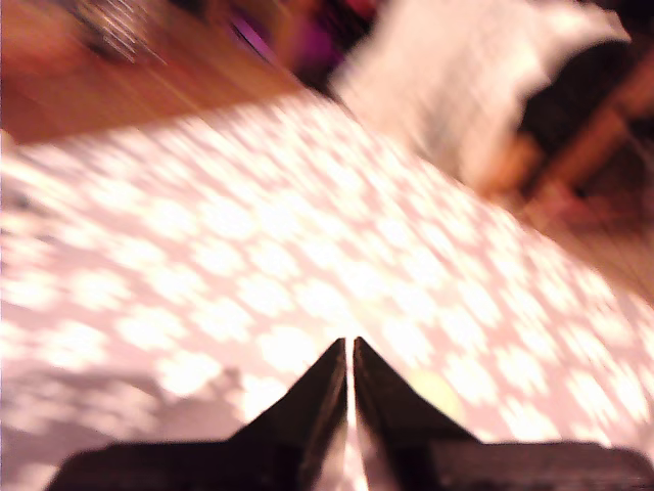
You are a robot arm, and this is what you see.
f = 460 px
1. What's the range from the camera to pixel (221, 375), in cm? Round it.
28 cm
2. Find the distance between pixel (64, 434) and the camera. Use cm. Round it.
24 cm
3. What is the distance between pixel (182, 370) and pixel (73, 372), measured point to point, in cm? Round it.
6 cm
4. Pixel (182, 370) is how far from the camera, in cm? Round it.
27 cm
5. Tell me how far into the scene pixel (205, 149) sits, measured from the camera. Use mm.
465 mm
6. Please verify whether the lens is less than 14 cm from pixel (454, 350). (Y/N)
N
